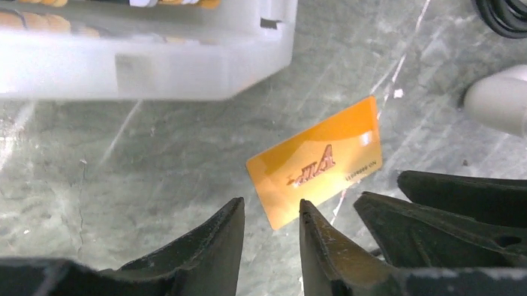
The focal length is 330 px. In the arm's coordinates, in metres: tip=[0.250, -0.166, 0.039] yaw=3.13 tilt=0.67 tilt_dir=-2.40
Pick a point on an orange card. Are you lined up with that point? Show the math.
Orange card: pixel (321, 160)
Going straight down, the gripper lands at: (245, 178)
Error right in the picture ~ 0.048 m
Error up in the picture ~ 0.001 m
Picture right, in the arm's axes = (cos(yaw), sin(yaw)) = (cos(3.13), sin(3.13)) = (-1.000, 0.012)
Picture up, in the arm's axes = (-sin(yaw), cos(yaw)) = (-0.012, -1.000)
Move = error right * picture right + error up * picture up = 0.048 * (-1.000, 0.012) + 0.001 * (-0.012, -1.000) = (-0.048, 0.000) m
Target = tip + move = (0.250, -0.166) + (-0.048, 0.000) = (0.202, -0.166) m
Distance to move = sqrt((-0.048)**2 + 0.000**2) = 0.048 m
Lined up (within 0.02 m)? 0.048 >= 0.02, so no
